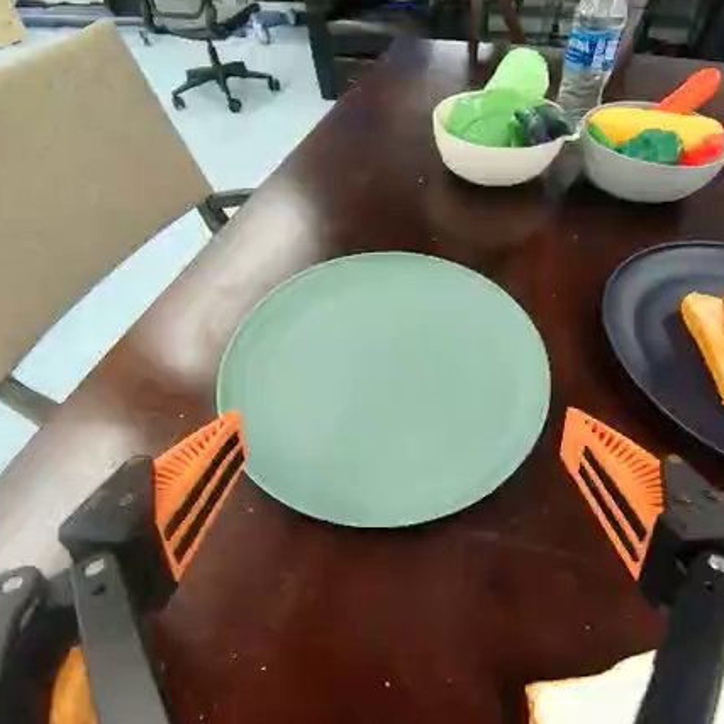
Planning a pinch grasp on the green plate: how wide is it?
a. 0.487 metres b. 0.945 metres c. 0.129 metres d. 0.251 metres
d
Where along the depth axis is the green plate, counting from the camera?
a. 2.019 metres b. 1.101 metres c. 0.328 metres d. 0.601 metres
c
